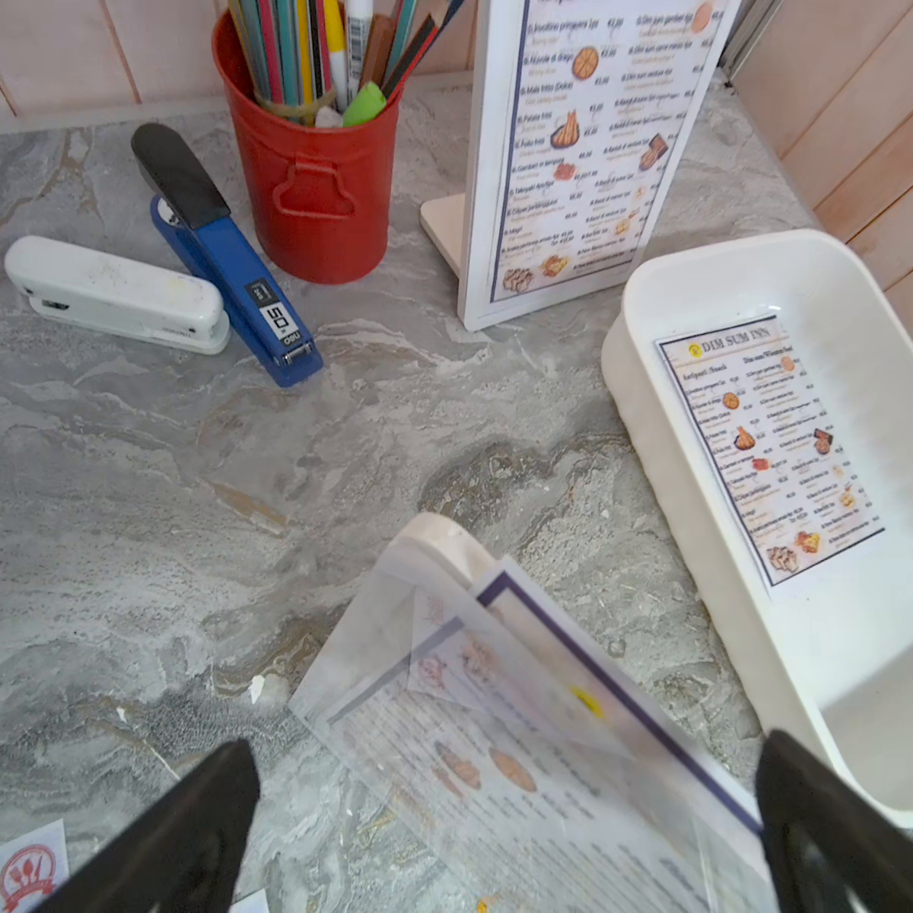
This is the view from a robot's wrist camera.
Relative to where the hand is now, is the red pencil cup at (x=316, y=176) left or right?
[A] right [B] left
[B] left
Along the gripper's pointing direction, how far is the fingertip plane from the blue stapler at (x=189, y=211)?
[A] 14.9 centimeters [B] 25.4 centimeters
[B] 25.4 centimeters
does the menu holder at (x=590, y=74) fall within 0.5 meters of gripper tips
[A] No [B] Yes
[B] Yes
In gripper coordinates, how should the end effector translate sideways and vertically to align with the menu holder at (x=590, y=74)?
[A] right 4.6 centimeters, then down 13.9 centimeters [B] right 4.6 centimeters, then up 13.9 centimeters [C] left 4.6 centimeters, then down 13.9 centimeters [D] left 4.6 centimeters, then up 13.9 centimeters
[B] right 4.6 centimeters, then up 13.9 centimeters
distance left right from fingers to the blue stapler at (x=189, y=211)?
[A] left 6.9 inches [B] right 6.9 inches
[A] left 6.9 inches
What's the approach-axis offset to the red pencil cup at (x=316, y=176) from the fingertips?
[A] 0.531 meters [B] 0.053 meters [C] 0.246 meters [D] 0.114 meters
[C] 0.246 meters
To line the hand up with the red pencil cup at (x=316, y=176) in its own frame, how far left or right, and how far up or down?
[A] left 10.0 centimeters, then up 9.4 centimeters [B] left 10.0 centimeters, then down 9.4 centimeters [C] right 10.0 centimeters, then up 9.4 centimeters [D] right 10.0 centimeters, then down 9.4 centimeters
[A] left 10.0 centimeters, then up 9.4 centimeters
